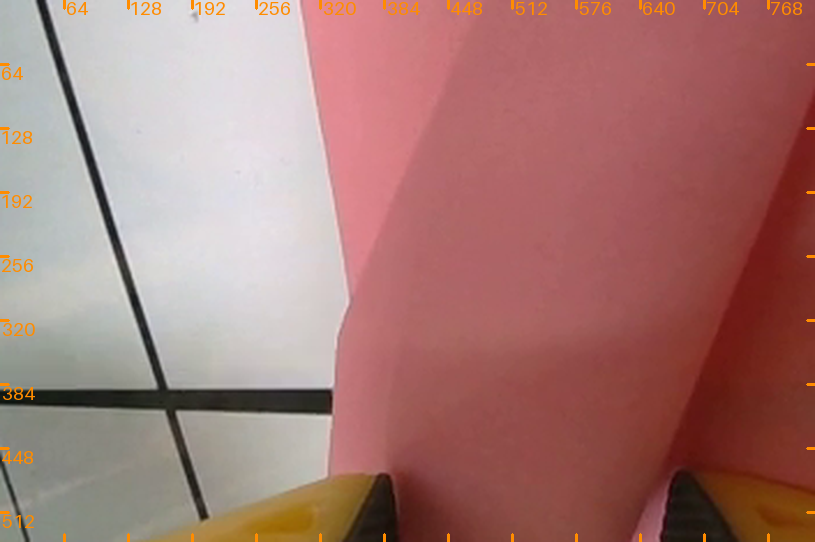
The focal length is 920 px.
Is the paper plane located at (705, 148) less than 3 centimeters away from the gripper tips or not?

No

